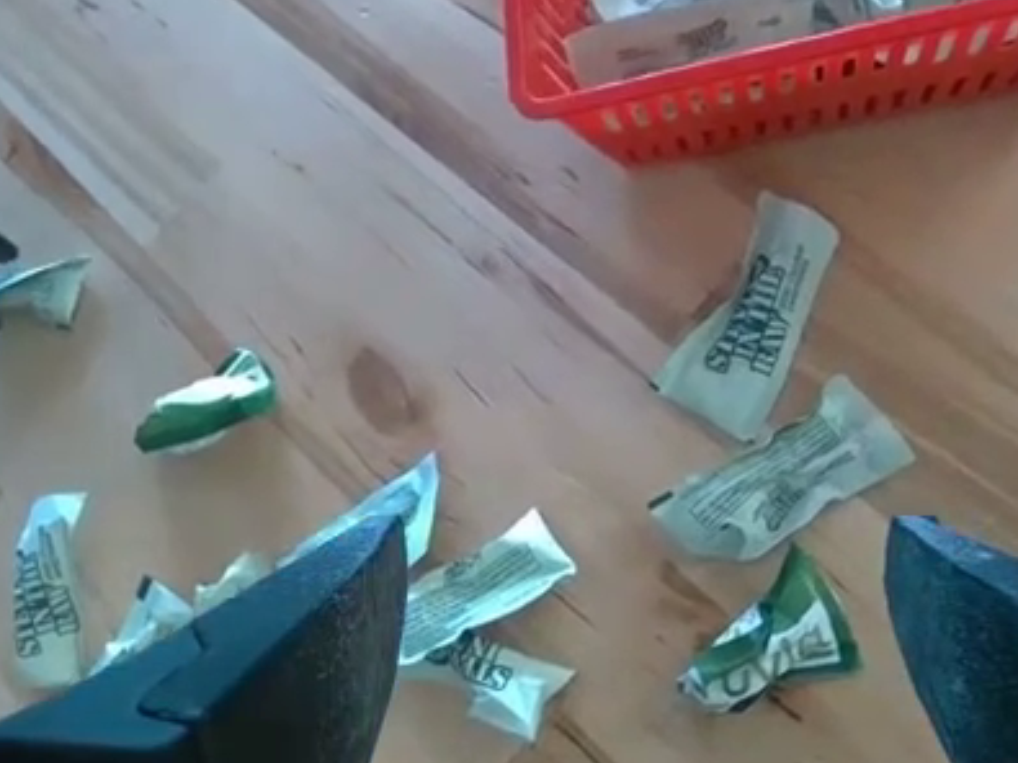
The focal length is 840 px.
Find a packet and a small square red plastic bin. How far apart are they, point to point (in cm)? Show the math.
Packet: pixel (738, 506), depth ≈ 21.5 cm
Small square red plastic bin: pixel (1008, 42), depth ≈ 19.0 cm
Offset in the image plane ≈ 12.3 cm
Depth offset = 21.5 − 19.0 = 2.5 cm
Straight-line distance = √(offset in the image plane² + depth offset²) = √(12.3² + 2.5²) = 12.6 cm
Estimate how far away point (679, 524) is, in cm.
21.8
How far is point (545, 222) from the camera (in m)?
0.250
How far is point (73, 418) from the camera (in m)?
0.284
